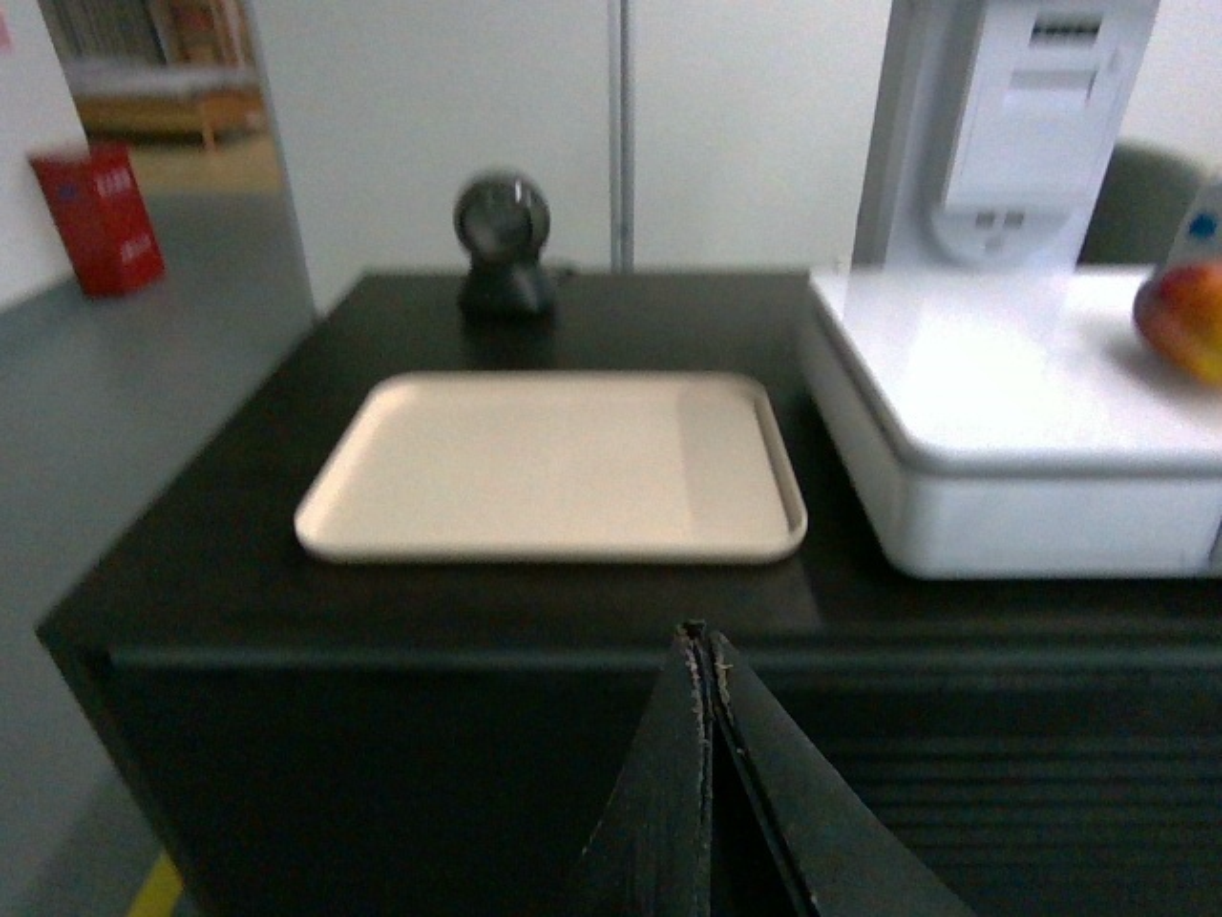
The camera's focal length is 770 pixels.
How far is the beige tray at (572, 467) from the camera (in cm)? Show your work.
Actual size ≈ 30.1 cm
Edges: (325, 467), (789, 467)
Apparent size = 789 - 325 = 464 px
Distance from the camera = focal length * actual size / apparent size = 770 * 30.1 / 464 = 50.0 cm
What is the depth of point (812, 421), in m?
0.57
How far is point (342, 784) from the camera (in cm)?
43.7
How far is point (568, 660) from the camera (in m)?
0.39
